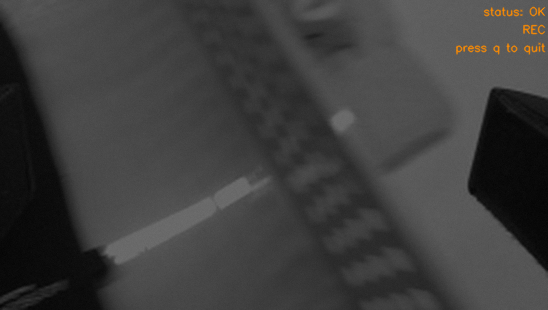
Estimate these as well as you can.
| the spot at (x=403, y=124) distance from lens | 24.6 cm |
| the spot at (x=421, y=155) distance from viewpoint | 26.2 cm |
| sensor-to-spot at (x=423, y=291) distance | 16.2 cm |
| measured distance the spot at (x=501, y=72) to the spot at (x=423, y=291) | 17.8 cm |
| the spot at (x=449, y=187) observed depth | 25.8 cm |
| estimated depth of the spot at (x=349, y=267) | 20.3 cm |
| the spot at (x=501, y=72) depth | 28.9 cm |
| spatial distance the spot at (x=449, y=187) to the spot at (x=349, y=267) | 8.6 cm |
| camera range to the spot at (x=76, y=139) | 22.8 cm |
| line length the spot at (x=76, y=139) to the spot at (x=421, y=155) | 18.0 cm |
